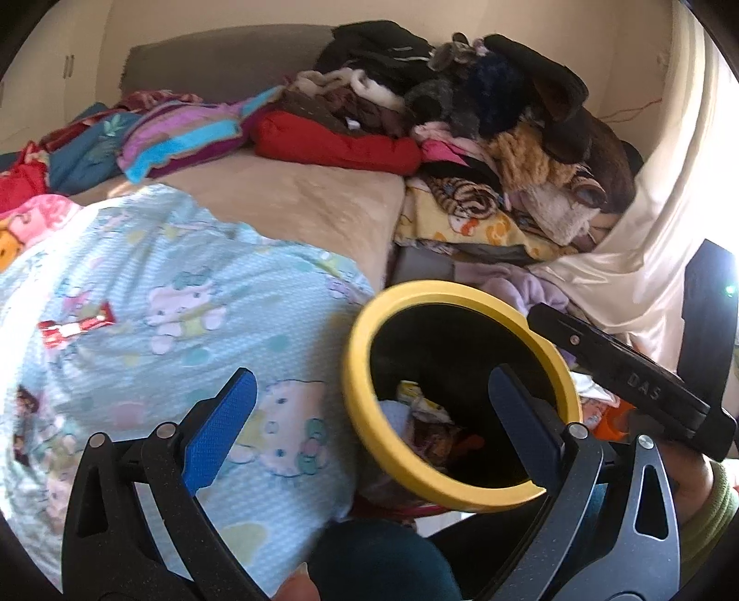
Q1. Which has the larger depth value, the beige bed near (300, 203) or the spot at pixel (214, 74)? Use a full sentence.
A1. In terms of distance to the camera, between the beige bed near (300, 203) and the spot at pixel (214, 74) the larger belongs to the spot at pixel (214, 74).

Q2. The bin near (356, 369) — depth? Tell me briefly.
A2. The bin near (356, 369) sits 8.8 inches from the camera.

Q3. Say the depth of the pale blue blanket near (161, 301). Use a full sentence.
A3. In this image, the depth of the pale blue blanket near (161, 301) is roughly 10.2 inches.

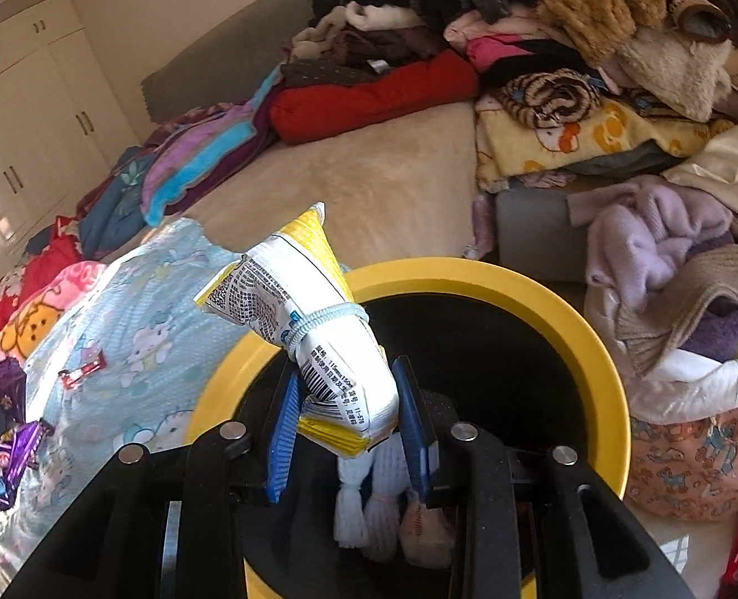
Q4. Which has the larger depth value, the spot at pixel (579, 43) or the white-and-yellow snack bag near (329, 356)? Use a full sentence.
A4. In terms of distance to the camera, between the spot at pixel (579, 43) and the white-and-yellow snack bag near (329, 356) the larger belongs to the spot at pixel (579, 43).

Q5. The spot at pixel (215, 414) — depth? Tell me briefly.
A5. The spot at pixel (215, 414) sits 8.6 inches from the camera.

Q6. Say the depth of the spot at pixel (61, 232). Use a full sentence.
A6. In this image, the depth of the spot at pixel (61, 232) is roughly 29.9 inches.

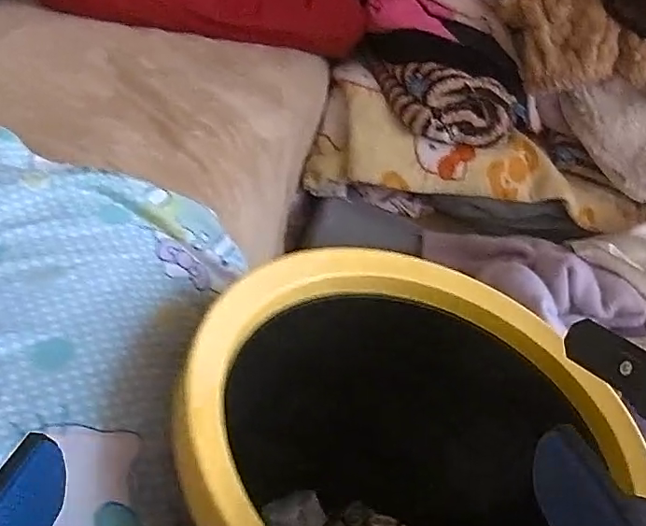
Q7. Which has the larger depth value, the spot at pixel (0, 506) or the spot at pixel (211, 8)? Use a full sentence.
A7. In terms of distance to the camera, between the spot at pixel (0, 506) and the spot at pixel (211, 8) the larger belongs to the spot at pixel (211, 8).

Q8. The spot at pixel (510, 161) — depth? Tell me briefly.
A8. The spot at pixel (510, 161) sits 34.6 inches from the camera.

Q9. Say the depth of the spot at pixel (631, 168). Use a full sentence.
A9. In this image, the depth of the spot at pixel (631, 168) is roughly 31.0 inches.

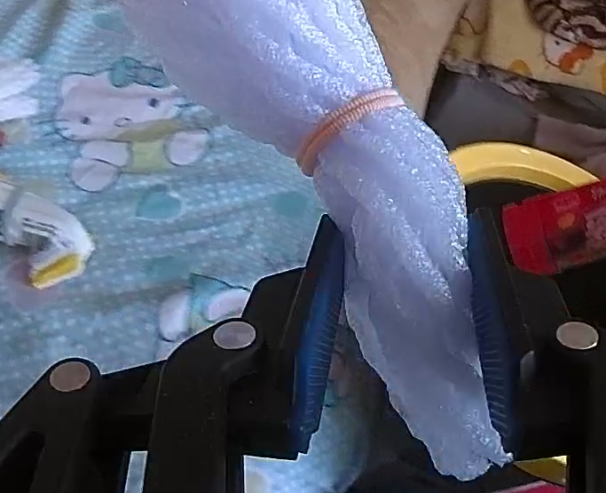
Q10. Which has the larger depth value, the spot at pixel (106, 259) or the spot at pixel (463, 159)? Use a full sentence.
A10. In terms of distance to the camera, between the spot at pixel (106, 259) and the spot at pixel (463, 159) the larger belongs to the spot at pixel (463, 159).

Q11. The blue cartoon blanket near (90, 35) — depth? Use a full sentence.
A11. The blue cartoon blanket near (90, 35) sits 14.1 inches from the camera.

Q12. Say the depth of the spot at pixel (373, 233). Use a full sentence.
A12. In this image, the depth of the spot at pixel (373, 233) is roughly 3.9 inches.

